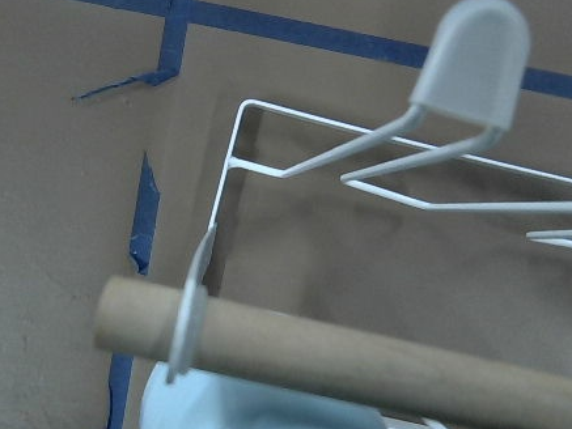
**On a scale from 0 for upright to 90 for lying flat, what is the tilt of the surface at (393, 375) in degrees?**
roughly 77 deg

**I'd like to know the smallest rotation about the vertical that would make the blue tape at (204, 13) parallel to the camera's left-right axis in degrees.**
roughly 11 deg

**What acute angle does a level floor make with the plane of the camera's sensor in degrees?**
roughly 5 deg

